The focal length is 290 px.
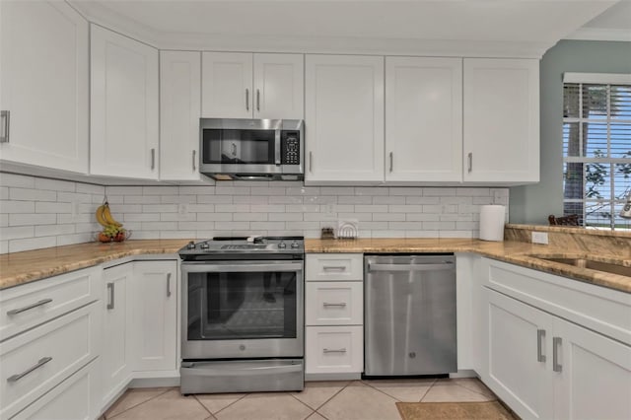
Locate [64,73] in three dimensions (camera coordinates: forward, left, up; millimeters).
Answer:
(1665, 1439, 783)

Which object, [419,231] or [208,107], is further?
[419,231]

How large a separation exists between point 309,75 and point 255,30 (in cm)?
47

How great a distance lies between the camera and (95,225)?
2.38 m

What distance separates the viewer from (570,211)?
8.90ft

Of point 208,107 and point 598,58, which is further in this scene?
point 598,58

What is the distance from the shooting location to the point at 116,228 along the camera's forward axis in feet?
7.48

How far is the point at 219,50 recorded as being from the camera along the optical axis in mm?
2160

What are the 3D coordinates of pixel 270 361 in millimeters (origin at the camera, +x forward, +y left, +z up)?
(1890, 292, -985)

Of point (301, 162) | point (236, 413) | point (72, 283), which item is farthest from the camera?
point (301, 162)

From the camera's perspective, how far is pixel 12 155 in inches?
53.2

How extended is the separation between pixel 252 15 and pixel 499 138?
6.64ft

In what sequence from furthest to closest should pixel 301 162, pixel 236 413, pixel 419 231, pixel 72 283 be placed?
pixel 419 231 → pixel 301 162 → pixel 236 413 → pixel 72 283

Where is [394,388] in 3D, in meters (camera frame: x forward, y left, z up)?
(1.92, -0.53, -1.18)

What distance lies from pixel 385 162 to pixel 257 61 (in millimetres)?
1228

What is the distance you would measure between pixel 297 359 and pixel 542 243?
6.42 ft

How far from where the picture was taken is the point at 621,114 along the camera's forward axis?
2.74 m

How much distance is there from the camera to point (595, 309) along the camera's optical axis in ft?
3.64

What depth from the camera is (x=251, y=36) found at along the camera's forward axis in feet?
6.91

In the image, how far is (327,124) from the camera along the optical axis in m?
2.21

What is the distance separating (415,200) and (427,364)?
4.27 feet

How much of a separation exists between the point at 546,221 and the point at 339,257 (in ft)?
6.86

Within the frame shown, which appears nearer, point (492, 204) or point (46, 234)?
point (46, 234)
